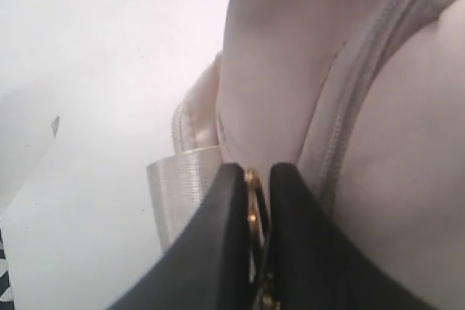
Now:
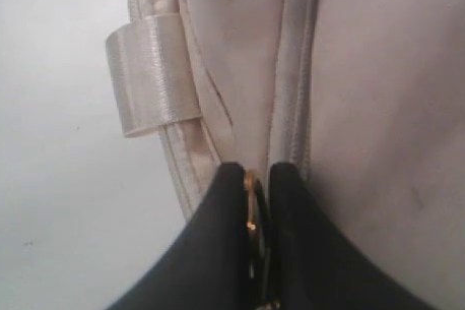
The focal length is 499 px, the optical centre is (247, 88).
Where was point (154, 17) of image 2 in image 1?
[195, 151]
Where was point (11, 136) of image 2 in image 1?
[78, 215]
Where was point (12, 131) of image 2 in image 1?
[79, 210]
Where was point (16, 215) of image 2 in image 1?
[79, 295]
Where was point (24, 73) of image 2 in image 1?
[92, 154]
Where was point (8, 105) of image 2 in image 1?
[76, 184]
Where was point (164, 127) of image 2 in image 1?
hidden
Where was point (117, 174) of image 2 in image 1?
hidden
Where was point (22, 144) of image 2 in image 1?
[87, 224]
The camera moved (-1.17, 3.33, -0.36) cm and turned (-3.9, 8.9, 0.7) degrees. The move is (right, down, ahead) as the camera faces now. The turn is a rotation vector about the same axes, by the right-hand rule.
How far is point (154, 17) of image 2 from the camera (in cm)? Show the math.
In image 1: (195, 151)
Lens distortion: small
Without the rotation = (195, 151) rotated by (3.9, -8.9, -0.7) degrees = (116, 119)
Shift in y = 119 − 17 = 102 px
Pixels from centre = 119 − 88 = 31 px
Depth = (focal length × move down − pixels from centre × move ahead) / shift = (499 × 3.33 − 31 × (-0.36)) / 102 = (1661.67 − (-11.16)) / 102 = 1672.83 / 102 = 16.4 cm
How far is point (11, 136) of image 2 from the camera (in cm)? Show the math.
In image 1: (78, 215)
Lens distortion: small
Without the rotation = (78, 215) rotated by (3.9, -8.9, -0.7) degrees = (-9, 189)
Shift in y = 189 − 136 = 53 px
Pixels from centre = 189 − 88 = 101 px
Depth = (focal length × move down − pixels from centre × move ahead) / shift = (499 × 3.33 − 101 × (-0.36)) / 53 = (1661.67 − (-36.36)) / 53 = 1698.03 / 53 = 32.0 cm
